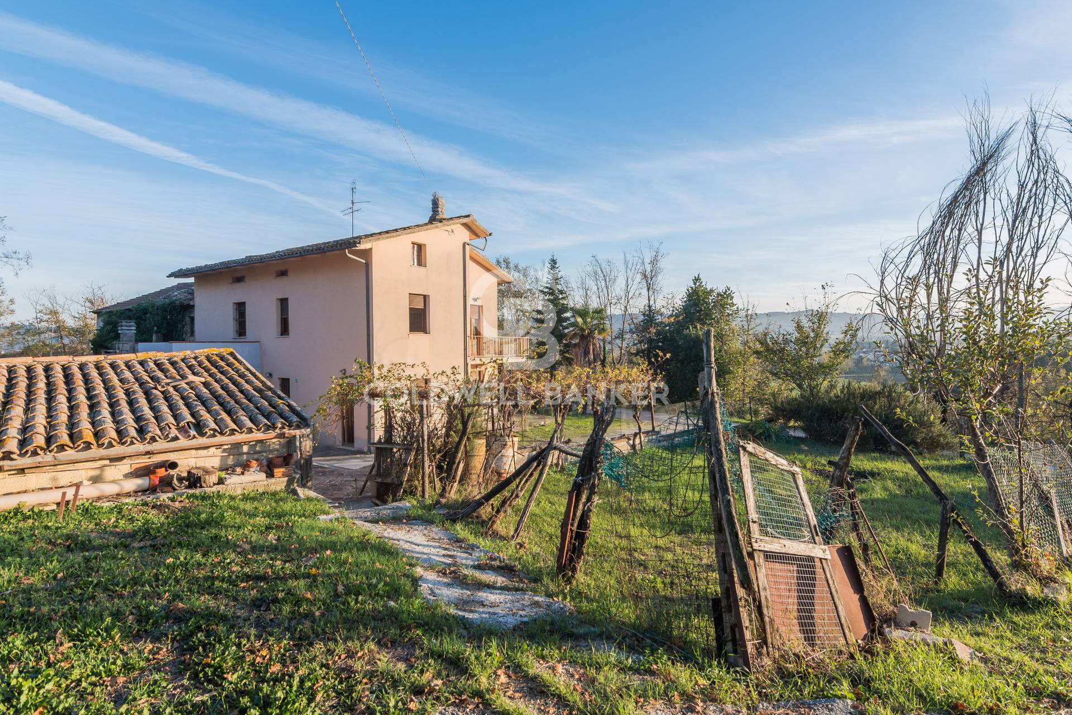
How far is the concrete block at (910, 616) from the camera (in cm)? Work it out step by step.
Edge pixels: (895, 614), (931, 623)
Physical size ≈ 29.7 cm
Size in pixels = √((931 − 895)² + (623 − 614)²) = 37 px
Focal length ≈ 530 px
Distance from the camera = focal length × physical size ÷ size in pixels = 530 × 29.7 ÷ 37 = 425.4 cm
